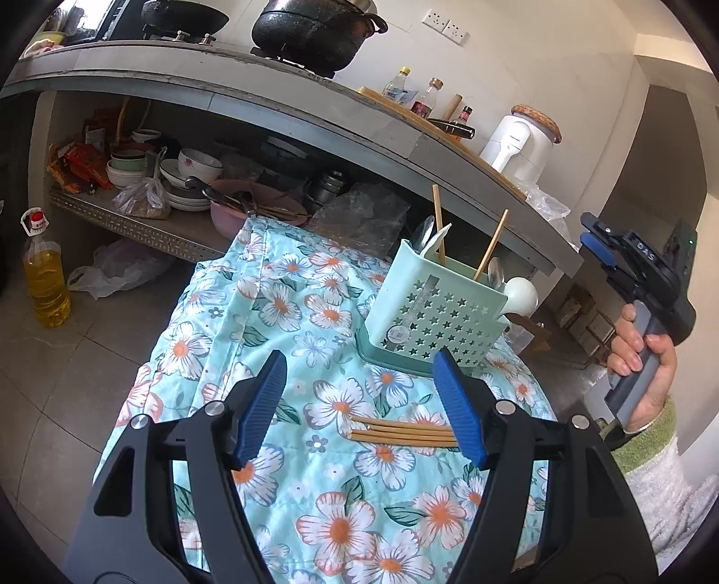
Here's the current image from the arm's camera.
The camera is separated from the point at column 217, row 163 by 66.6 cm.
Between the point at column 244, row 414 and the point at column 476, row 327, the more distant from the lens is the point at column 476, row 327.
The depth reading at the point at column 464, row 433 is 7.6 cm.
